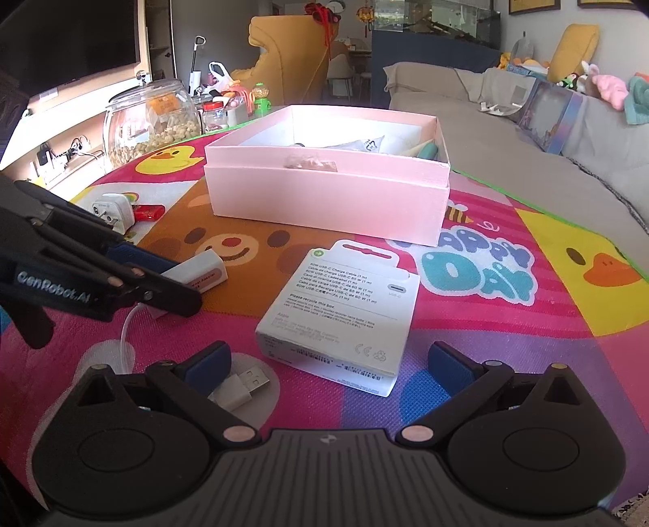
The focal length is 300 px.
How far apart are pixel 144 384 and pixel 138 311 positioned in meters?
0.127

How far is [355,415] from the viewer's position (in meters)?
0.128

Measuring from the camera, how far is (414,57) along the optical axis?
1.668m

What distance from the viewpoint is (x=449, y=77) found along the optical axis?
1562mm

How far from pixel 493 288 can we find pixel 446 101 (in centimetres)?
151.6

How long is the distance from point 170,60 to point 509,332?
11.303 feet

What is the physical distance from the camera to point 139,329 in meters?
0.163

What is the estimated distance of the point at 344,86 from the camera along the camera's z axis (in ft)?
10.927

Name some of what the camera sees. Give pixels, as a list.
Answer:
- glass jar (152, 122)
- white cable box (345, 314)

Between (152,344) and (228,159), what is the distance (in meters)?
0.154

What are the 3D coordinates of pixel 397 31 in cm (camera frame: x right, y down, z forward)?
(48.6, -170.1, 157.8)

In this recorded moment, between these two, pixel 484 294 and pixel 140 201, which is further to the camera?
pixel 140 201

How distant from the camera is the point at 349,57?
10.048 feet

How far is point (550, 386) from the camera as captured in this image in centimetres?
6.4

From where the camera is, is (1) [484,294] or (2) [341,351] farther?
(1) [484,294]

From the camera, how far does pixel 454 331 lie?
16.5 cm

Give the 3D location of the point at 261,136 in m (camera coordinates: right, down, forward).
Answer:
(-0.074, -0.152, 0.306)

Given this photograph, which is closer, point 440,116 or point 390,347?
point 390,347
